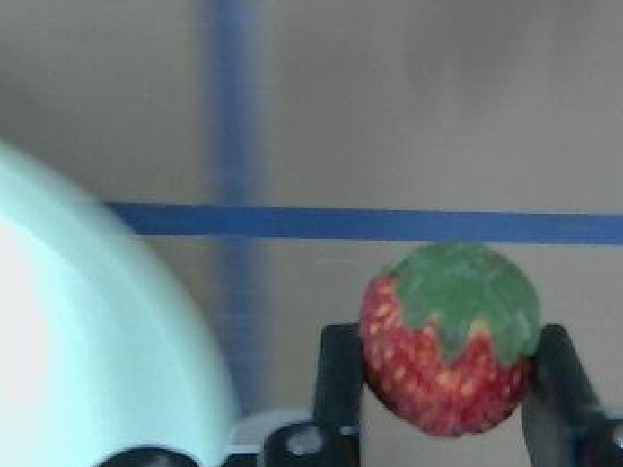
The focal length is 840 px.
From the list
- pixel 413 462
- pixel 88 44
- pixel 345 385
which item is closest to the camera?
pixel 345 385

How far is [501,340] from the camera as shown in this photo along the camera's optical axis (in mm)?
141

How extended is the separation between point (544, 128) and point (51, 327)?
0.481ft

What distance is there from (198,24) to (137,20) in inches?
0.59

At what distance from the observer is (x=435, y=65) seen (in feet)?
0.720

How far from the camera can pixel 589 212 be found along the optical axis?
24.0 centimetres

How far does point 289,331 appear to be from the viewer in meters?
0.252

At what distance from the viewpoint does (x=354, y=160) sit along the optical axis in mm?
230

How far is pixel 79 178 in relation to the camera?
22.8 cm

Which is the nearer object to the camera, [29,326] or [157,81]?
[157,81]

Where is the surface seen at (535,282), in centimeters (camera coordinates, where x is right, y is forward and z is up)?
(6.7, 24.9, -1.5)

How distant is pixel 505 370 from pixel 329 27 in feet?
0.358

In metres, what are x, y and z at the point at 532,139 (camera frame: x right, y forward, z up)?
(0.062, 0.230, 0.026)

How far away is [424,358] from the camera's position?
14.0 centimetres

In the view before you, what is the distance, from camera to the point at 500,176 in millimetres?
234

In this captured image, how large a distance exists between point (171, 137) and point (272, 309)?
0.059 metres

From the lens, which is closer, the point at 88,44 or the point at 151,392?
the point at 88,44

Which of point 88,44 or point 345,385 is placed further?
point 88,44

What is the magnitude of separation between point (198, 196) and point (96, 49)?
0.047m

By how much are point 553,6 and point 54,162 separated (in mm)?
137

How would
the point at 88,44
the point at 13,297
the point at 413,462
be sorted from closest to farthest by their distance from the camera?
1. the point at 88,44
2. the point at 13,297
3. the point at 413,462

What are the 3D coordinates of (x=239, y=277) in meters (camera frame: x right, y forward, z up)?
(-0.020, 0.243, -0.012)

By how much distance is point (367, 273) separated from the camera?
24.5 cm
